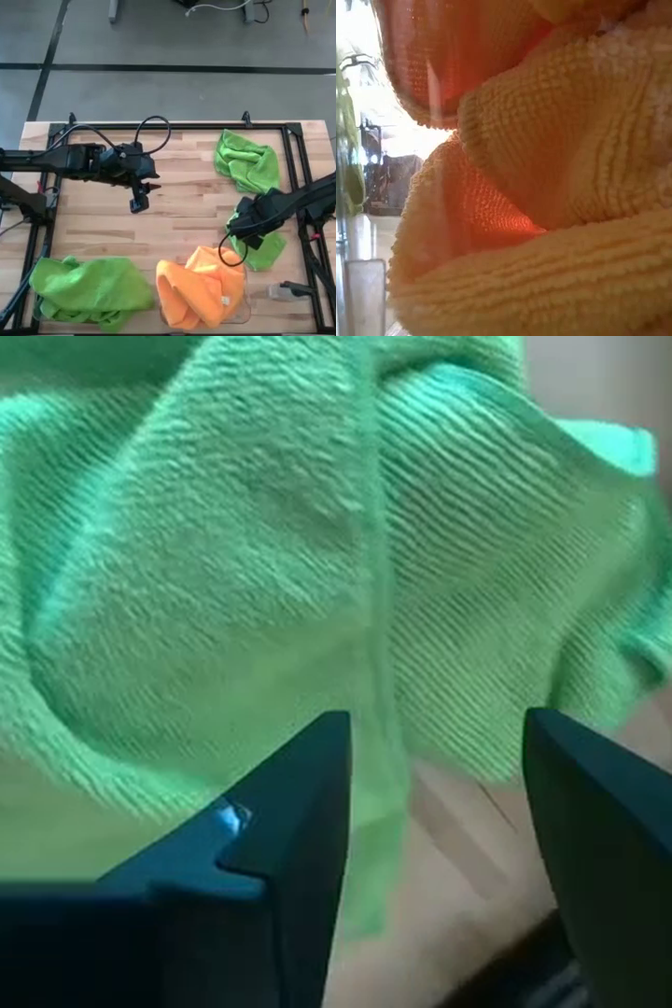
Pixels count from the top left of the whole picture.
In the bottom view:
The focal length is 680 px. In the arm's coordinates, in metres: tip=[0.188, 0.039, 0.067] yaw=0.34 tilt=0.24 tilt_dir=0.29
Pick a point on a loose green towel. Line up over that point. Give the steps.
Loose green towel: pixel (146, 573)
Where the gripper would land: (394, 646)
Offset right in the picture ≈ -0.049 m
Offset up in the picture ≈ 0.021 m
Picture right, in the arm's axes = (cos(yaw), sin(yaw)) = (cos(0.34), sin(0.34)) = (0.943, 0.333)
Picture up, in the arm's axes = (-sin(yaw), cos(yaw)) = (-0.333, 0.943)
Move = offset right * picture right + offset up * picture up = -0.049 * (0.943, 0.333) + 0.021 * (-0.333, 0.943) = (-0.053, 0.003) m
Target = tip + move = (0.188, 0.039) + (-0.053, 0.003) = (0.135, 0.042) m
Length of the move = sqrt((-0.053)^2 + 0.003^2) = 0.053 m
Lined up before moving (within 0.02 m)? 0.053 >= 0.02, so no
